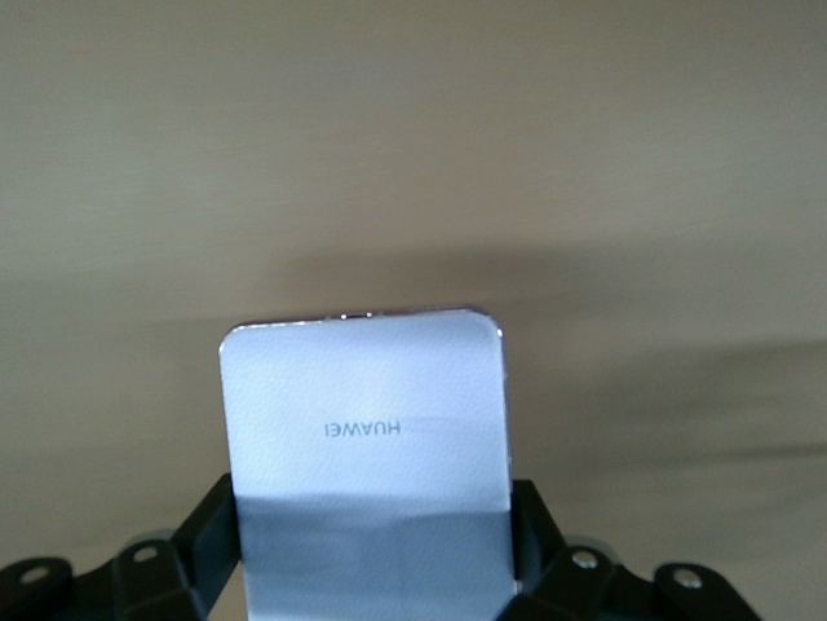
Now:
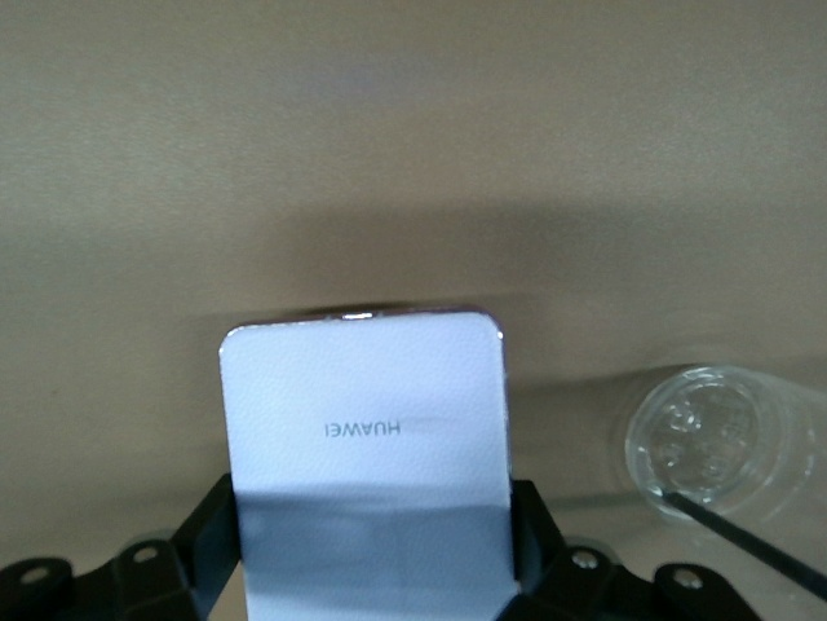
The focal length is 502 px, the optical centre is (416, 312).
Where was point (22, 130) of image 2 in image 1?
[409, 129]
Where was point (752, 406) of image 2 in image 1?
out of view
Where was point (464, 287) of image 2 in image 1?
[732, 258]
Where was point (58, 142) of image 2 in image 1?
[434, 139]
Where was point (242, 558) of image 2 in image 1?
on the gripper
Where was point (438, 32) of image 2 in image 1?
[725, 55]
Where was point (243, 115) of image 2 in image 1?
[575, 119]
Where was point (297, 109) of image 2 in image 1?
[616, 114]
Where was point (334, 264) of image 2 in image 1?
[633, 238]
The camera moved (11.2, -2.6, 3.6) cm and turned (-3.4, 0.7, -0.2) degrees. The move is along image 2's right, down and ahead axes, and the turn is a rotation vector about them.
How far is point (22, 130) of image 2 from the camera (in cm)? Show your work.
In image 1: (409, 129)
Lens distortion: small
Corrected for the turn = (409, 129) rotated by (3.4, -0.7, 0.2) degrees = (403, 94)
Shift in x = 403 - 22 = 381 px
Pixels from centre = 403 - 416 = -13 px
Depth = (focal length * move right - pixels from centre * move ahead) / shift = (502 * 11.2 - (-13) * 3.6) / 381 = (5622.4 - (-46.8)) / 381 = 5669.2 / 381 = 14.9 cm
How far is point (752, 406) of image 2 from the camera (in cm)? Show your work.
In image 1: out of view, so can't triangulate
Estimated depth ~ 18.8 cm
